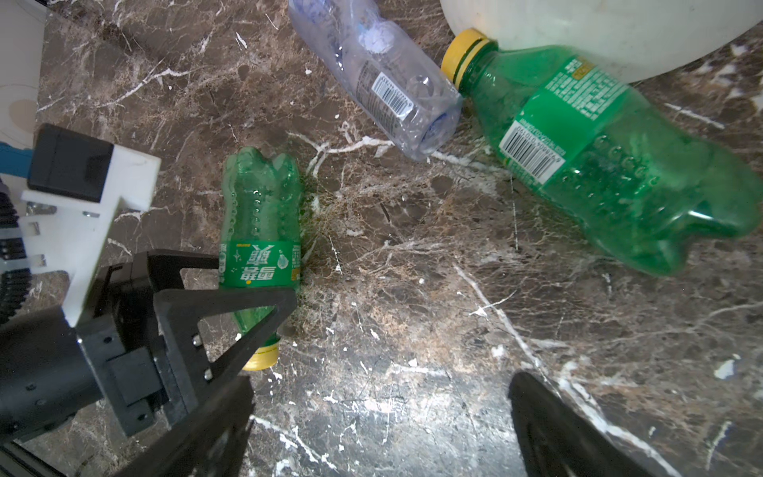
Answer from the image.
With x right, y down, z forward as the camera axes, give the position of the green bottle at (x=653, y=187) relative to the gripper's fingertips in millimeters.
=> (120, -70, 22)
